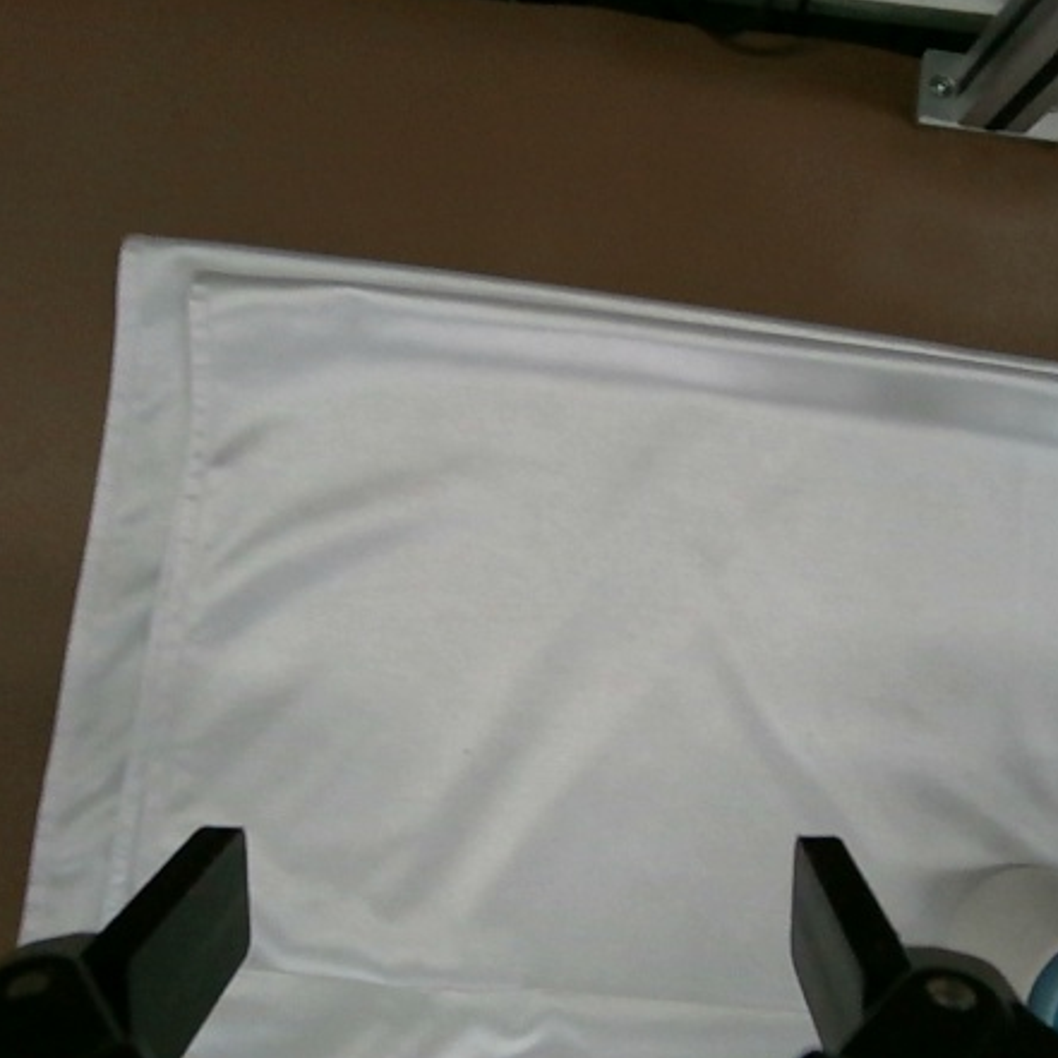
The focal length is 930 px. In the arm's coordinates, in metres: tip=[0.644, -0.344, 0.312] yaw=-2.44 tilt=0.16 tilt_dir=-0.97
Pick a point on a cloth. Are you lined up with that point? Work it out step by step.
Cloth: pixel (521, 600)
Spot straight below the gripper: (554, 689)
Gap right in the picture ≈ -0.016 m
Gap up in the picture ≈ 0.046 m
Picture right, in the arm's axes = (cos(yaw), sin(yaw)) = (cos(-2.44), sin(-2.44)) = (-0.764, -0.645)
Picture up, in the arm's axes = (-sin(yaw), cos(yaw)) = (0.645, -0.764)
Move = gap right × picture right + gap up × picture up = -0.016 × (-0.764, -0.645) + 0.046 × (0.645, -0.764) = (0.042, -0.025) m
Target = tip + move = (0.644, -0.344) + (0.042, -0.025) = (0.686, -0.369) m
Distance to move = √(0.042² + (-0.025)²) = 0.049 m
Lined up (within 0.02 m)? 0.049 ≥ 0.02, so no
